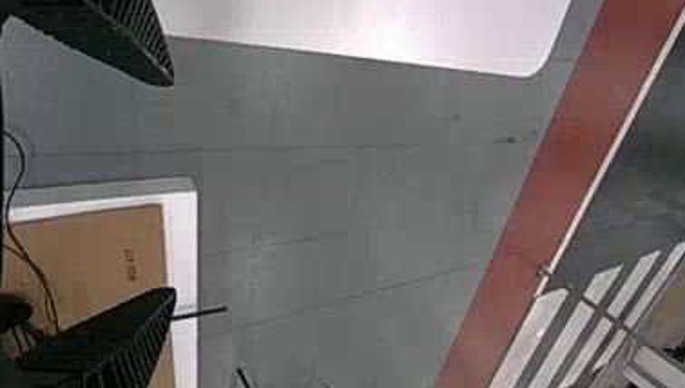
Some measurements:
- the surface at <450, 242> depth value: 217.5 centimetres
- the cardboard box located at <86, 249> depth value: 104.9 centimetres
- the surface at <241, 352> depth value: 174.9 centimetres
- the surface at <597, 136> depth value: 249.2 centimetres
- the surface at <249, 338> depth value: 172.3 centimetres
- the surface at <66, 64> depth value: 91.7 centimetres
